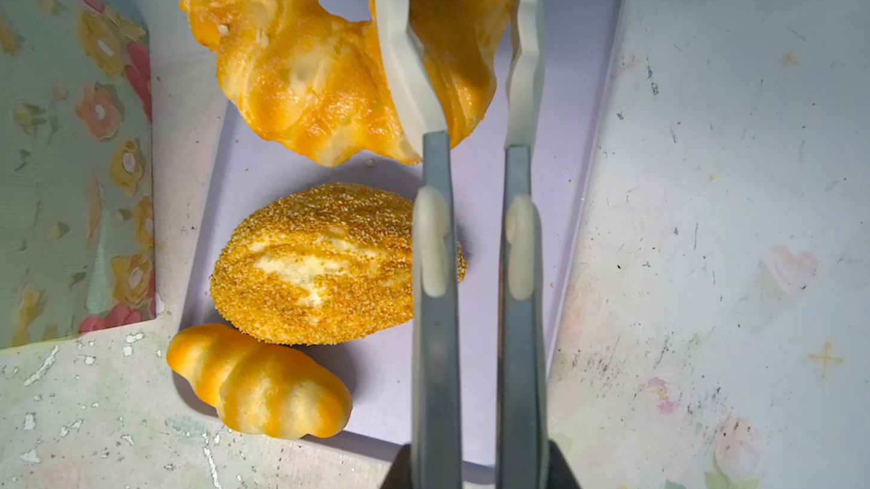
Question: How long is the striped roll, measured along its longest visible side? Tell me briefly.
Answer: 131 mm, roughly.

Question: What's the 3D distance the striped roll seen at (259, 384) to the seeded loaf seen at (318, 267)? Tell me briefly.
Answer: About 87 mm, straight-line.

